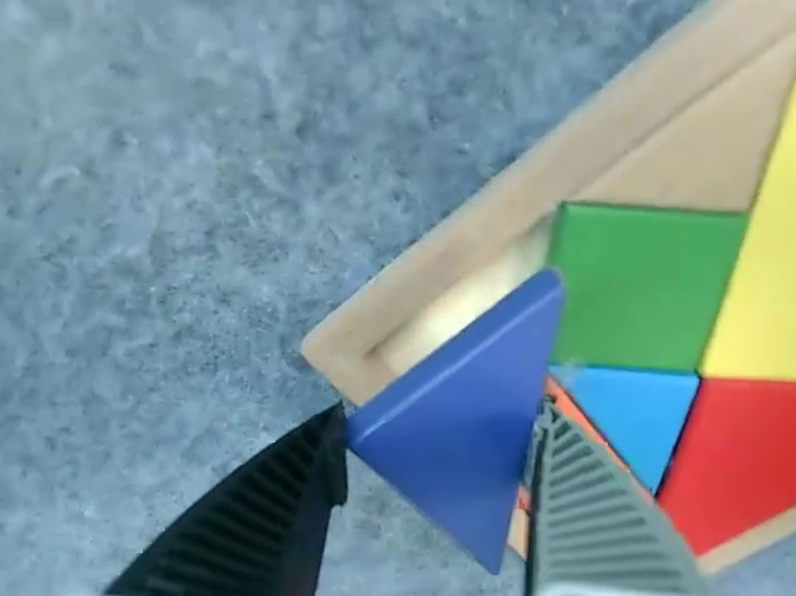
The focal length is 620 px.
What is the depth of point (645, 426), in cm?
14.2
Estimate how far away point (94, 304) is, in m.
0.140
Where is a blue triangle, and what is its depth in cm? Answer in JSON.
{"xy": [640, 408], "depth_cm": 14.0}
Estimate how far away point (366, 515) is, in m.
0.168
